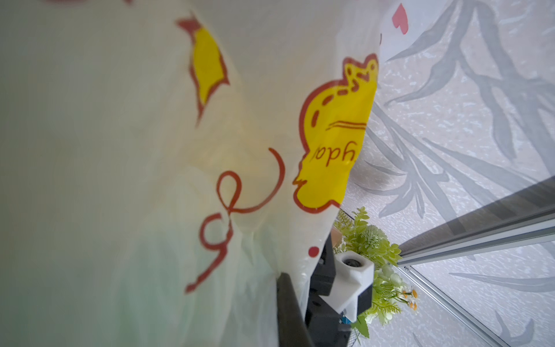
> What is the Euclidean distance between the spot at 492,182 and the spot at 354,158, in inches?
14.2
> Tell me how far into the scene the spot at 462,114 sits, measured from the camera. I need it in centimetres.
28.3
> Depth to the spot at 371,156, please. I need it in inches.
18.9
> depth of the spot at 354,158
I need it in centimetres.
12.2
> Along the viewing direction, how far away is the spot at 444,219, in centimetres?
44.5
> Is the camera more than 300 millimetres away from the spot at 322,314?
nope
